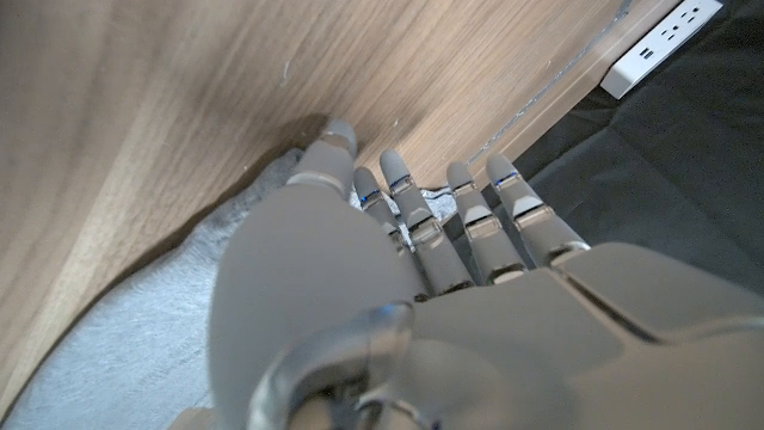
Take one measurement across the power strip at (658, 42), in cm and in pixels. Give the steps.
Actual size: about 4.9 cm
Edges: (649, 32), (670, 55)
Size in the image = sqrt((670 - 649)^2 + (55 - 32)^2) = 31 px
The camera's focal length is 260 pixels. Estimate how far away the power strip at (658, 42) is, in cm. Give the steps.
Depth = focal length * actual size / size in the image = 260 * 4.9 / 31 = 41.1 cm
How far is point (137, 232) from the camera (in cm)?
12.5
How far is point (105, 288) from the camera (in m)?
0.139
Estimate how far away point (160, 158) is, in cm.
10.6
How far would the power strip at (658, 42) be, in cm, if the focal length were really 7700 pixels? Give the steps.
Depth = focal length * actual size / size in the image = 7700 * 4.9 / 31 = 1217.1 cm
